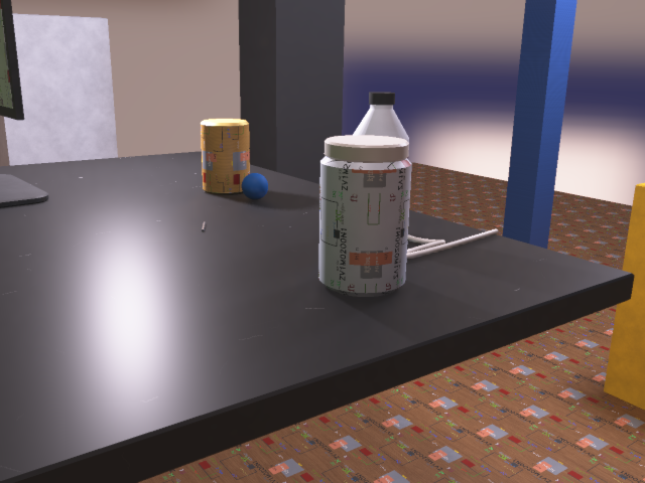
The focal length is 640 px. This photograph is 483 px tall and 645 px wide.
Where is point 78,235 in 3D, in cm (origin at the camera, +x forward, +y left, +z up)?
(74.6, 28.7, 0.7)

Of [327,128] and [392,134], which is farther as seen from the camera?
[327,128]

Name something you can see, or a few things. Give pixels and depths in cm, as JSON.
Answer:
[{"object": "can", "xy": [225, 155], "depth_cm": 95.6}, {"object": "jar", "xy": [364, 214], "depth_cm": 54.3}, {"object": "ball", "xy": [254, 186], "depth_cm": 92.6}]

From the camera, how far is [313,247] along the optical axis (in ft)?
2.356

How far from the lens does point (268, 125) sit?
234.9 cm

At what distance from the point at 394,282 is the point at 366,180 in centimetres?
9.9

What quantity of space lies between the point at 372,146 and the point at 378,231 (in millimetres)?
74

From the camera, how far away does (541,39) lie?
2.357 meters

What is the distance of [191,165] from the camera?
123.7 centimetres

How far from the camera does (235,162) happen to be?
96.4 centimetres

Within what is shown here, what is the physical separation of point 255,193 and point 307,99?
1.499m

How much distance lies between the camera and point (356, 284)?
56.1cm

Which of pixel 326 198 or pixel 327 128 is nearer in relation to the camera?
pixel 326 198

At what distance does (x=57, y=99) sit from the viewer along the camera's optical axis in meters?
2.333

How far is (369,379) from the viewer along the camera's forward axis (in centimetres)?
45.4

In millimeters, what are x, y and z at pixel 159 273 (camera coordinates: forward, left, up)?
(623, 160, -31)

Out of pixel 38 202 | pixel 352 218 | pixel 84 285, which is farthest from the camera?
pixel 38 202

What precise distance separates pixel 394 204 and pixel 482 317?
4.73 inches
